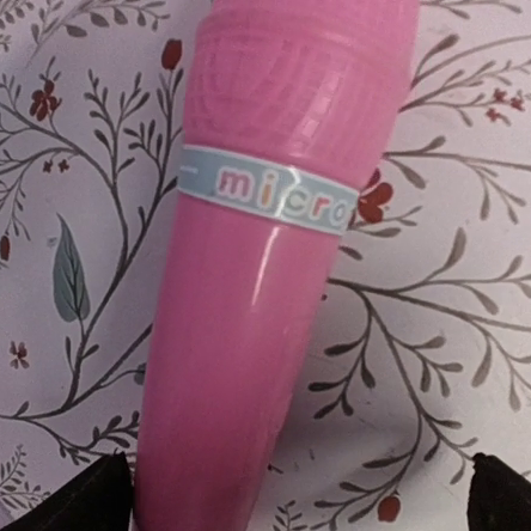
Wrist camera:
What's the forward offset of the pink plastic microphone from the fingertips along the tool axis in inches? Return JSON.
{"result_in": 0.5}
Gripper vs the pink plastic microphone in the camera picture: move up or move down to point straight at it? Return JSON.
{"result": "up"}
